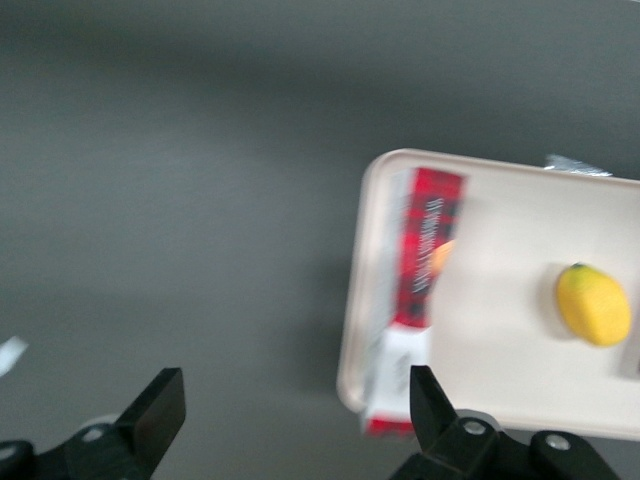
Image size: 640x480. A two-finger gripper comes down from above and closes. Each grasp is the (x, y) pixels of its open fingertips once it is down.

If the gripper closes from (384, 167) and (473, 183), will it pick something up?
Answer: No

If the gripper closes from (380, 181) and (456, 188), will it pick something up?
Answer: No

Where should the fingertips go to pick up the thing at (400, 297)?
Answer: [[366, 290], [431, 303]]

